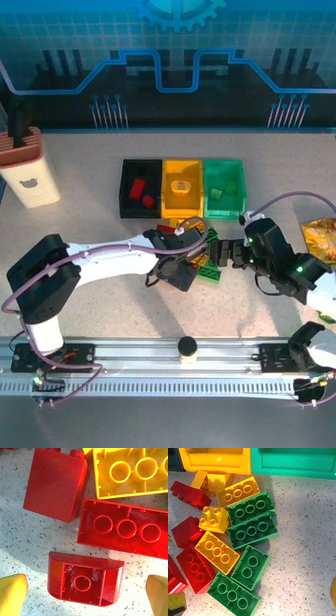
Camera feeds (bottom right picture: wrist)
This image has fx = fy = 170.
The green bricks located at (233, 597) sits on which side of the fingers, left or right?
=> left
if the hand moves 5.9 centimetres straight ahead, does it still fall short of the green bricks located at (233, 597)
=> Yes.
